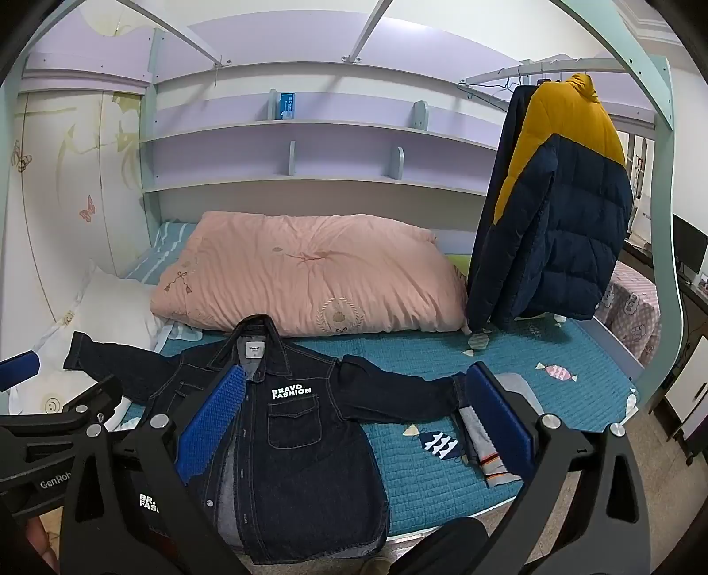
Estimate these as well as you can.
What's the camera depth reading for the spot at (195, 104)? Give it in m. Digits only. 0.951
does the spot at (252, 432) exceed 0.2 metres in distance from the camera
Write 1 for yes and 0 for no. 1
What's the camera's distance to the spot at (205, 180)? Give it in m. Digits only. 1.111
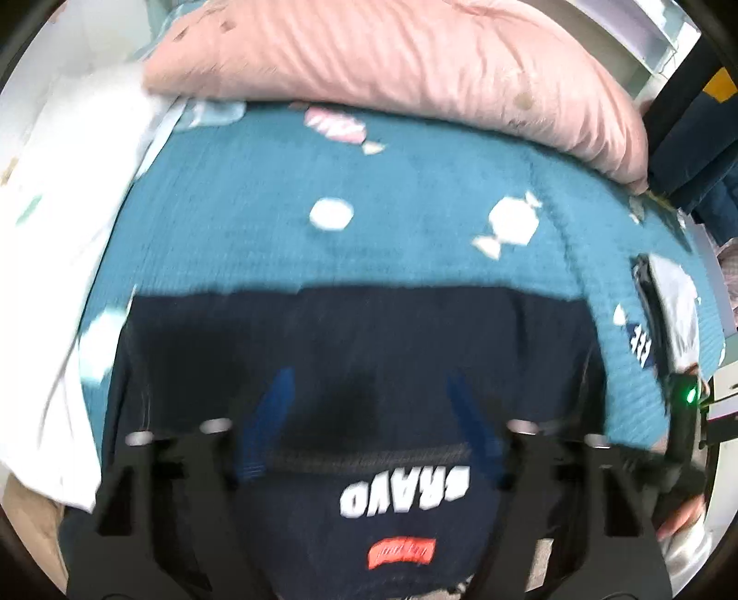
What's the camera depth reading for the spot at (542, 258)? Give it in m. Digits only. 0.311
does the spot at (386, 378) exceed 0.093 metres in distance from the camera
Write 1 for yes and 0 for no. 1
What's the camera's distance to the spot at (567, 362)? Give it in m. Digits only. 0.240
